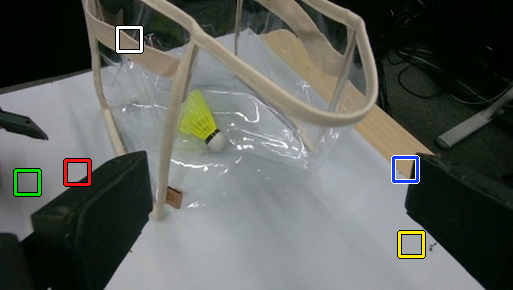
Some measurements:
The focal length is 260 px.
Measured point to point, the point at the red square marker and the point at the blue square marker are 0.450 m apart.
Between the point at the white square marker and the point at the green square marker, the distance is 0.235 m.
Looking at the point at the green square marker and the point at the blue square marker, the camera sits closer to the point at the green square marker.
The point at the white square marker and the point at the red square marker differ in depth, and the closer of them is the point at the white square marker.
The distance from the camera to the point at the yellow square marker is 0.306 m.
